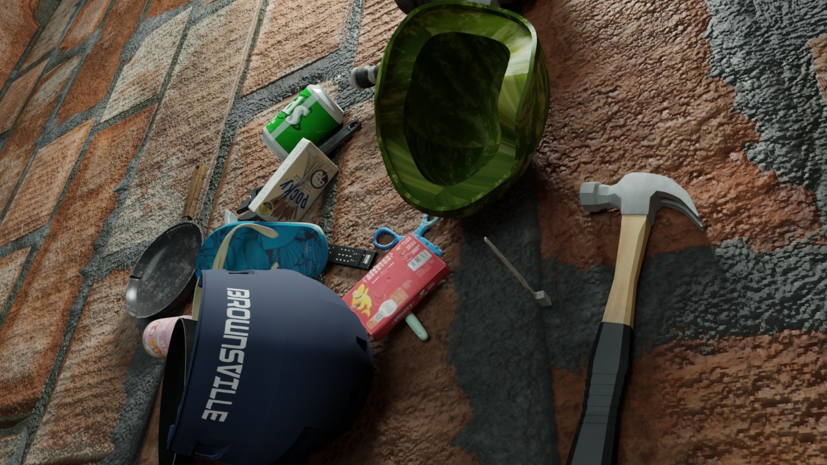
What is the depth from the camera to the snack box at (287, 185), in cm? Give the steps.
Edge pixels: (322, 152), (267, 221)
Physical size parallel to the image plane ≈ 14.9 cm
Size in pixels = √((322 − 267)² + (221 − 152)²) = 88 px
Focal length ≈ 590 px
Distance = focal length × physical size ÷ size in pixels = 590 × 14.9 ÷ 88 = 99.9 cm
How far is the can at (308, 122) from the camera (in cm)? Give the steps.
Edge pixels: (273, 152), (332, 97)
Physical size parallel to the image plane ≈ 14.6 cm
Size in pixels = √((332 − 273)² + (152 − 97)²) = 81 px
Distance = focal length × physical size ÷ size in pixels = 590 × 14.6 ÷ 81 = 106.3 cm
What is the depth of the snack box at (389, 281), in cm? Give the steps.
Edge pixels: (430, 250), (360, 320)
Physical size parallel to the image plane ≈ 13.3 cm
Size in pixels = √((430 − 360)² + (320 − 250)²) = 99 px
Distance = focal length × physical size ÷ size in pixels = 590 × 13.3 ÷ 99 = 79.3 cm
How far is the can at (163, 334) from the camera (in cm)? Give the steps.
Edge pixels: (184, 315), (155, 357)
Physical size parallel to the image plane ≈ 8.5 cm
Size in pixels = √((184 − 155)² + (357 − 315)²) = 51 px
Distance = focal length × physical size ÷ size in pixels = 590 × 8.5 ÷ 51 = 98.3 cm
